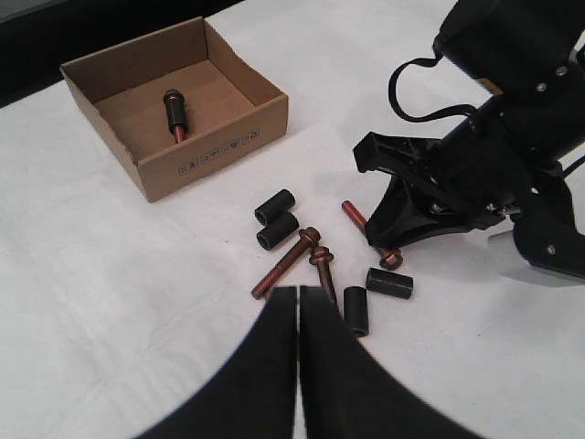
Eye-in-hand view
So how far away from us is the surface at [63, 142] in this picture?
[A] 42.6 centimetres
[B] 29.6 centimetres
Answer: A
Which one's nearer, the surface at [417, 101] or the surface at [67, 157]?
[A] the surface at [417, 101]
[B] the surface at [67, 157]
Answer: B
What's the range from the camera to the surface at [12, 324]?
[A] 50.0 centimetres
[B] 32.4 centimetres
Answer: B
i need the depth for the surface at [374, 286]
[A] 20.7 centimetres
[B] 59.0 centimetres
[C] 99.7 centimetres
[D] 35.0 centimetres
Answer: D
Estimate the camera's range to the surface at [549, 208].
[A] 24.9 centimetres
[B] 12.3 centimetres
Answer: A
